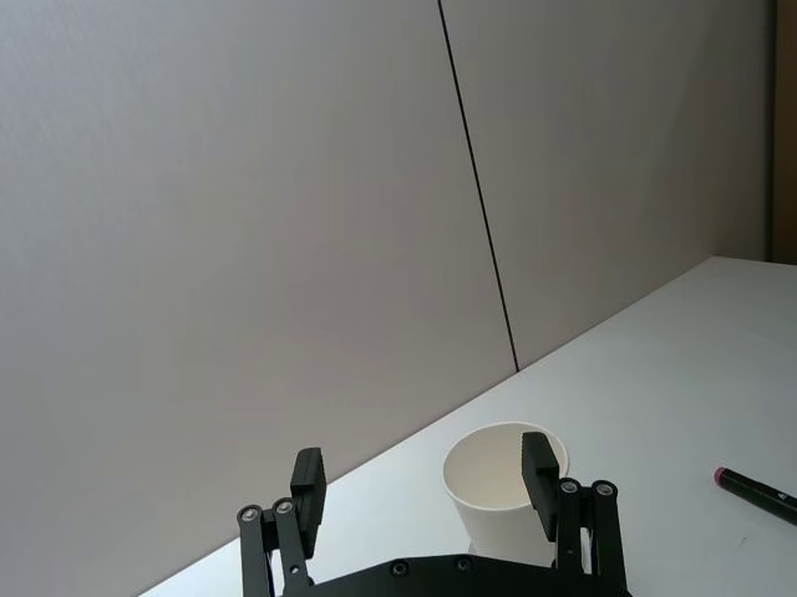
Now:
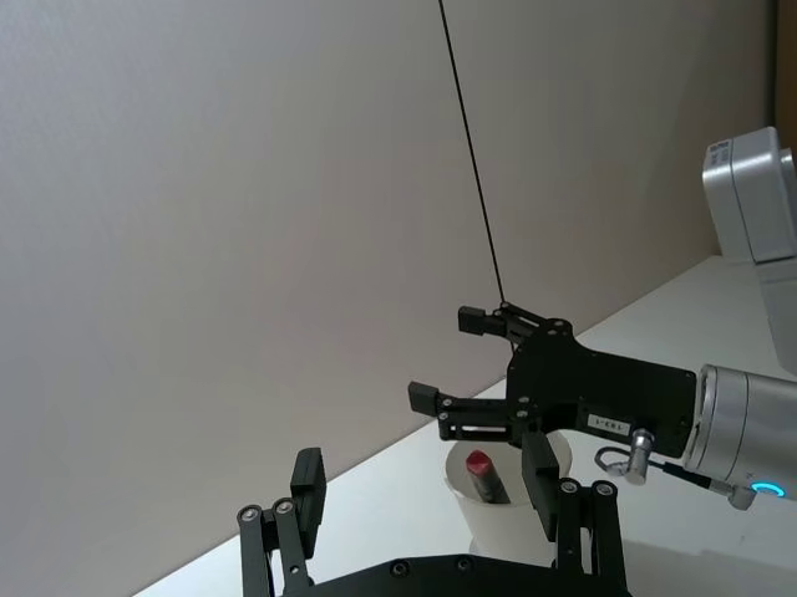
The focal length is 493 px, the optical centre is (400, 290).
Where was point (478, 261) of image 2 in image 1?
[478, 263]
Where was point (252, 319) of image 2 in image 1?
[252, 320]
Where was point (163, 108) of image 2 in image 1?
[164, 111]
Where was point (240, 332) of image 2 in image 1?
[241, 334]
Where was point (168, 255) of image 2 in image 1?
[169, 257]
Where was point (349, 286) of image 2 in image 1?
[349, 288]
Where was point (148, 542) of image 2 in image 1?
[149, 544]
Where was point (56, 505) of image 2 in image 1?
[57, 506]
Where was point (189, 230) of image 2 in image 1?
[190, 233]
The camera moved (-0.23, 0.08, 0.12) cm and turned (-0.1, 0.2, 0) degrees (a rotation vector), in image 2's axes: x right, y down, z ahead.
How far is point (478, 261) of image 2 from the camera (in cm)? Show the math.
In image 1: (478, 263)
Lens distortion: small
Without the rotation = (478, 263) rotated by (0.1, -0.2, 0) degrees = (476, 262)
Shift in x = 476 - 478 = -2 px, too small to triangulate
Estimated depth ≈ 60.6 cm
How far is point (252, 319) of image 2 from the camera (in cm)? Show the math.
In image 1: (252, 320)
Lens distortion: small
Without the rotation = (252, 320) rotated by (0.1, -0.2, 0) degrees = (250, 319)
Shift in x = 250 - 252 = -2 px, too small to triangulate
Estimated depth ≈ 48.7 cm
